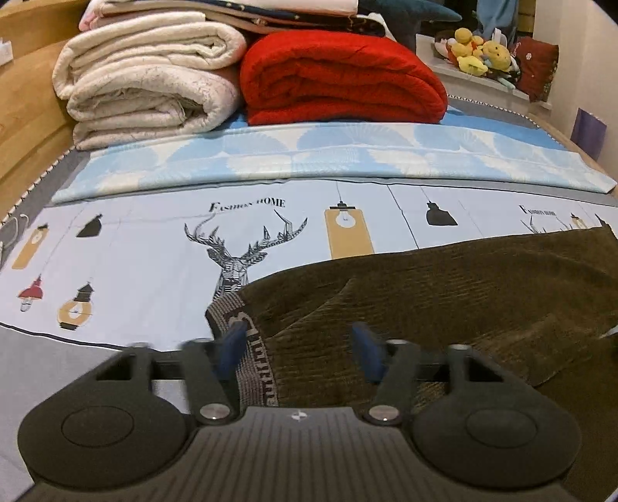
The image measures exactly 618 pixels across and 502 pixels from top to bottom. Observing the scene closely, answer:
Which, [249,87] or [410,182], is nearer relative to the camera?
[410,182]

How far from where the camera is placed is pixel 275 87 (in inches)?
24.13

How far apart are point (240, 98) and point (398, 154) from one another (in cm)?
42.9

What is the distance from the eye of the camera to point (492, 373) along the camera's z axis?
0.072 m

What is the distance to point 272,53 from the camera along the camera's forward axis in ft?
1.761

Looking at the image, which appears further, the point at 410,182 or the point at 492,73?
the point at 492,73

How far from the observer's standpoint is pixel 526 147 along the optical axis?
0.701 metres

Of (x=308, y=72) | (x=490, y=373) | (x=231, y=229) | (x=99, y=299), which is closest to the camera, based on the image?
(x=490, y=373)

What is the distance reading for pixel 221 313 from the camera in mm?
266

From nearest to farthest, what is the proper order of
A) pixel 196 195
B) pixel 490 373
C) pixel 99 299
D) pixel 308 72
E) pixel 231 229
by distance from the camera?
pixel 490 373, pixel 99 299, pixel 231 229, pixel 196 195, pixel 308 72

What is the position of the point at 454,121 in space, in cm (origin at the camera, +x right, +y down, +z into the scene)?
(48.6, -44.1, 75.4)

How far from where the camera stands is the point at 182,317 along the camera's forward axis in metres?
0.304

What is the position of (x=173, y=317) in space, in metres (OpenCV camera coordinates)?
(-0.150, 0.068, 0.303)

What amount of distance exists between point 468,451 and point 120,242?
0.478 metres

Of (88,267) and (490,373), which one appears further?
(88,267)

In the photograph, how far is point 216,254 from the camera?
37.3 cm

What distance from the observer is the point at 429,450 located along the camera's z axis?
0.045 m

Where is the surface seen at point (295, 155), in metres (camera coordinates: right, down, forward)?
(-0.016, -0.211, 0.562)

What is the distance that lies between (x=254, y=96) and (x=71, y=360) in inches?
26.30

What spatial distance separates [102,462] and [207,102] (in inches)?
27.41

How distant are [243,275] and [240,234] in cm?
7.5

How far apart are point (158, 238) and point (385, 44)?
70.4cm

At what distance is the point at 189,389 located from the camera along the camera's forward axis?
68 millimetres
